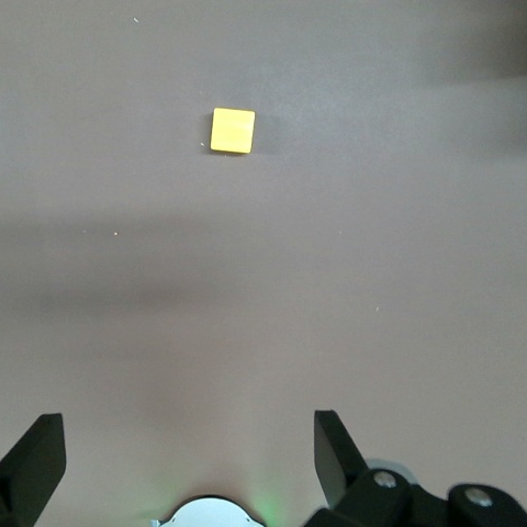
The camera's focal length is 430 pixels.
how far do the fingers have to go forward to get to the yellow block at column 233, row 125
14.7 in.

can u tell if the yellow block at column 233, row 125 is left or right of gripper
Right.

